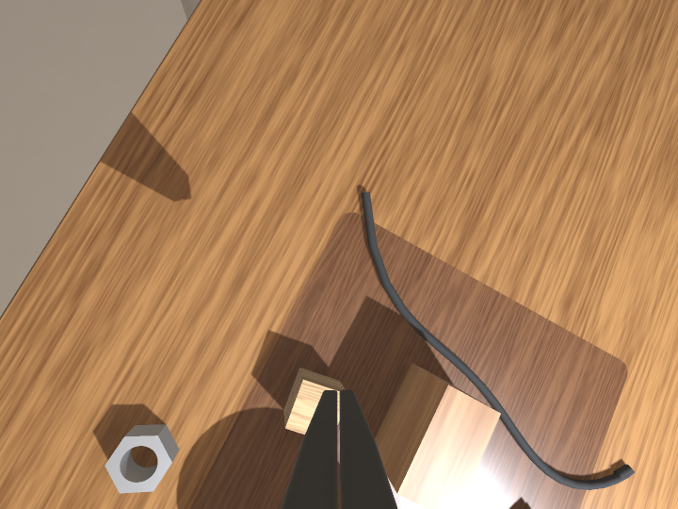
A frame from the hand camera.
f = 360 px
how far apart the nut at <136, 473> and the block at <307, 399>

approximately 4.5 inches

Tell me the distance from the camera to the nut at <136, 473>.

approximately 8.6 inches

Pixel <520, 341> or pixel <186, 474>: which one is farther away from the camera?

pixel <520, 341>

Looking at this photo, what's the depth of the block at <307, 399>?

approximately 8.6 inches

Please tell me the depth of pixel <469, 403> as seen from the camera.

approximately 8.2 inches

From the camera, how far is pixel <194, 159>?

approximately 9.6 inches

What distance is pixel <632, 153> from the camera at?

approximately 12.2 inches

